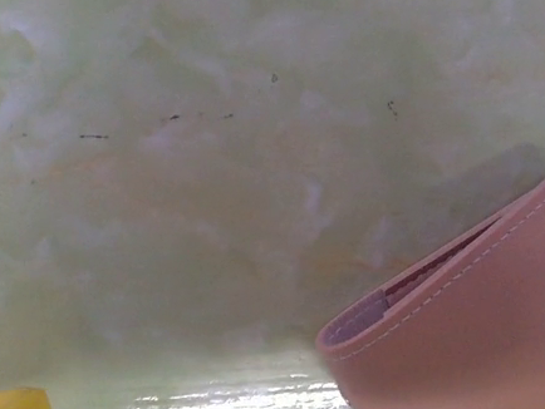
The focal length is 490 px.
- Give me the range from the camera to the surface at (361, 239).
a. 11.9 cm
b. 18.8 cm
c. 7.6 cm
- a.
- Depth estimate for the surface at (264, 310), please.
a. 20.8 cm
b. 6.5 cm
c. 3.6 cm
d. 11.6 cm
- d.
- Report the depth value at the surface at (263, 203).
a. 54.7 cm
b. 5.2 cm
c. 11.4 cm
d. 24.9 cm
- c.
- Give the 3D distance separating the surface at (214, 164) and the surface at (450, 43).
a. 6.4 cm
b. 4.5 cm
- a.
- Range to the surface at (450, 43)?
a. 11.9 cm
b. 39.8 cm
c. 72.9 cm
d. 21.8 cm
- a.
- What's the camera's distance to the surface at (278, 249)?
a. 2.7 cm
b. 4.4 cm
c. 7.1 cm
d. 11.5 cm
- d.
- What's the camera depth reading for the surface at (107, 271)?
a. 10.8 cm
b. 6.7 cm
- a.
